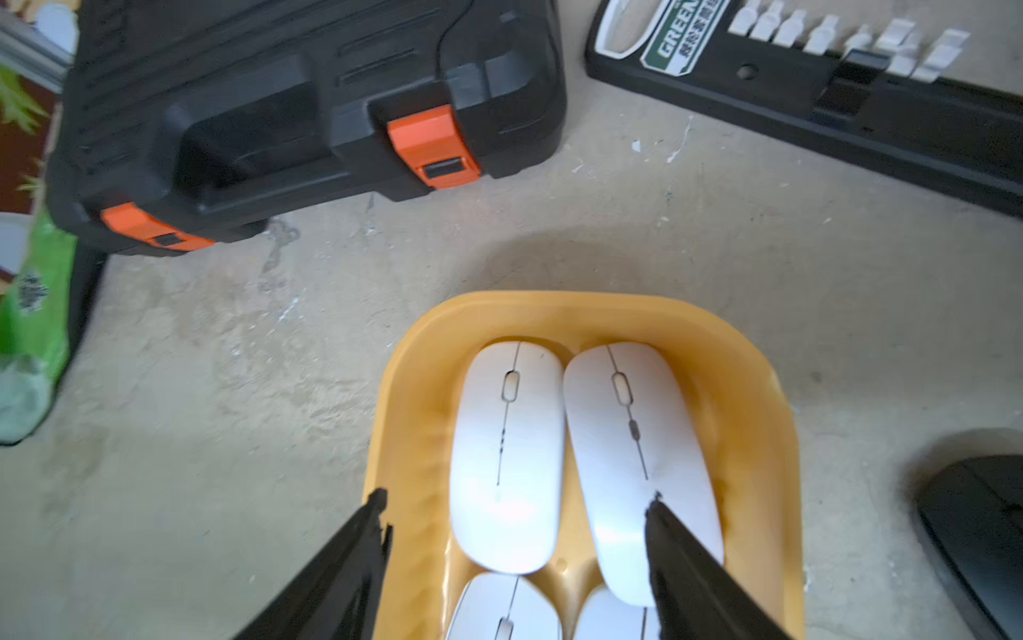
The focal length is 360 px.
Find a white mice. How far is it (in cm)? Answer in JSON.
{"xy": [630, 428], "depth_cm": 16.6}
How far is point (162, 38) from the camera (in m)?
0.241
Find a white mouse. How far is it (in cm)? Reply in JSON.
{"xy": [502, 607], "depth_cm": 17.5}
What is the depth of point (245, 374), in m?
0.273
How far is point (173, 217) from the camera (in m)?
0.241
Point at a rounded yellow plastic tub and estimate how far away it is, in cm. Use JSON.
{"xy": [726, 376], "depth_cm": 15.0}
